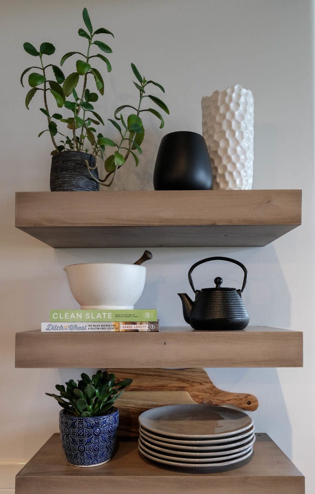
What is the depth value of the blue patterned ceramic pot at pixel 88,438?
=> 138 cm
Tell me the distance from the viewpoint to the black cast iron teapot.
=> 145 cm
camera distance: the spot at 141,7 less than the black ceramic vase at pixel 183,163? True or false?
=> false
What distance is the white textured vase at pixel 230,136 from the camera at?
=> 148 cm
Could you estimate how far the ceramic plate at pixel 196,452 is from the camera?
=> 137 cm
